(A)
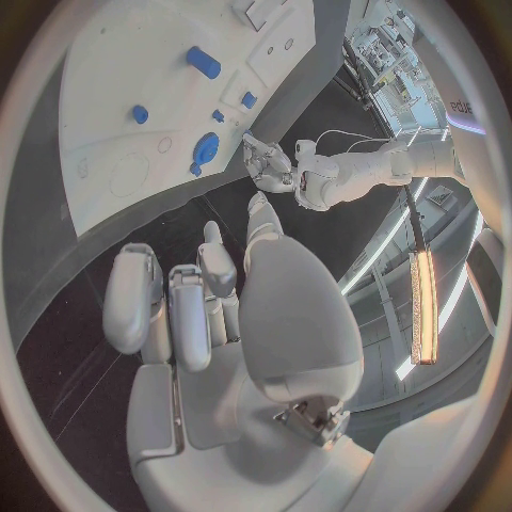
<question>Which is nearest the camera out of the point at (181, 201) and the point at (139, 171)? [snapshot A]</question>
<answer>The point at (139, 171).</answer>
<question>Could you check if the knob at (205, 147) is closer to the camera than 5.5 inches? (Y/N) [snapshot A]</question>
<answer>N.</answer>
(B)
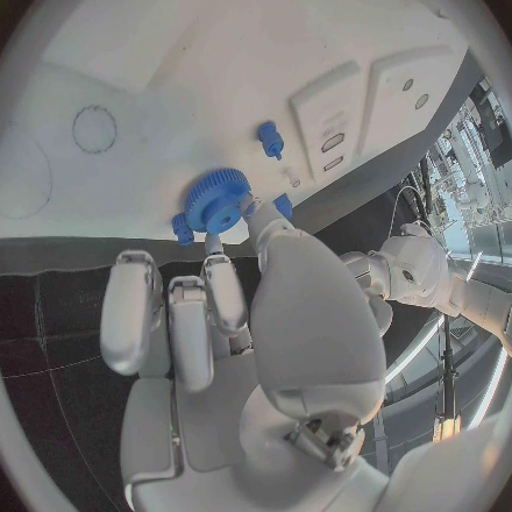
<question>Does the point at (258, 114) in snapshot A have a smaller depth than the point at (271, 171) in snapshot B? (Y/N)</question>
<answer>N.</answer>
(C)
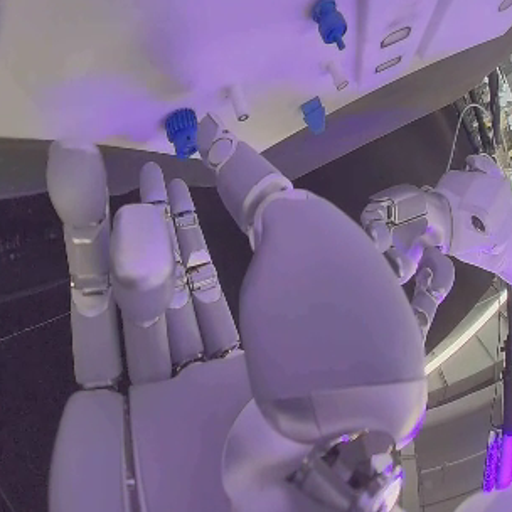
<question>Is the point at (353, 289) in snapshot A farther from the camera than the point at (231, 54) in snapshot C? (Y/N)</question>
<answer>Y.</answer>
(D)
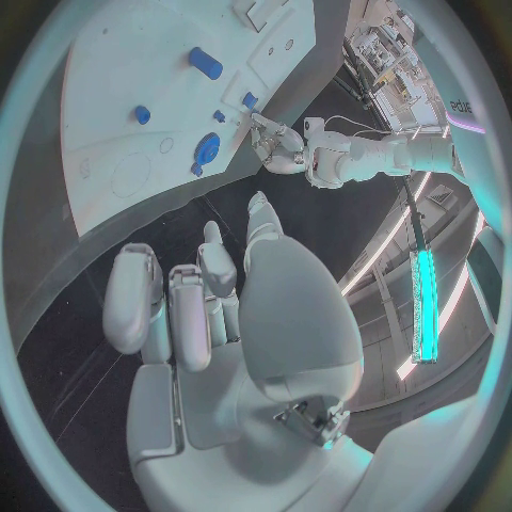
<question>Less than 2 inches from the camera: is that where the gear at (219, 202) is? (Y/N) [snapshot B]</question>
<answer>N.</answer>
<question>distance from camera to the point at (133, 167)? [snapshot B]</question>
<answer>2.8 inches.</answer>
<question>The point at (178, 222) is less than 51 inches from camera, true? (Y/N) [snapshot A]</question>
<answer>Y.</answer>
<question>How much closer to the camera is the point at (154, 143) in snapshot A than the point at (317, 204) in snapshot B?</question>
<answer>5.6 inches.</answer>
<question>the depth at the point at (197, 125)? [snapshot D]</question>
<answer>7.5 inches.</answer>
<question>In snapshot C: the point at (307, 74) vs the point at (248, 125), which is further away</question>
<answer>The point at (248, 125).</answer>
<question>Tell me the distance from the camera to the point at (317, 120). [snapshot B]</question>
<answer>3.7 inches.</answer>
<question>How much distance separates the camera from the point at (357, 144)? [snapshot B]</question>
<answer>5.7 inches.</answer>
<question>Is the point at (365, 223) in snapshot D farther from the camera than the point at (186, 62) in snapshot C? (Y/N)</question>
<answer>Y.</answer>
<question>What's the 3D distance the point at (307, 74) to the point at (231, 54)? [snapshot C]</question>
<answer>2.8 inches.</answer>
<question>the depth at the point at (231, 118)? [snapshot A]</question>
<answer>9.6 inches.</answer>
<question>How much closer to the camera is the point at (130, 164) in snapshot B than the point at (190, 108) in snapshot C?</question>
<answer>2.3 inches.</answer>
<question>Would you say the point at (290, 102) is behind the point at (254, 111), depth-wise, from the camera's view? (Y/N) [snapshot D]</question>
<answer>Y.</answer>
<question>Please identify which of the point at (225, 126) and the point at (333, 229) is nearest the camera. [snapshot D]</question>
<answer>The point at (225, 126).</answer>
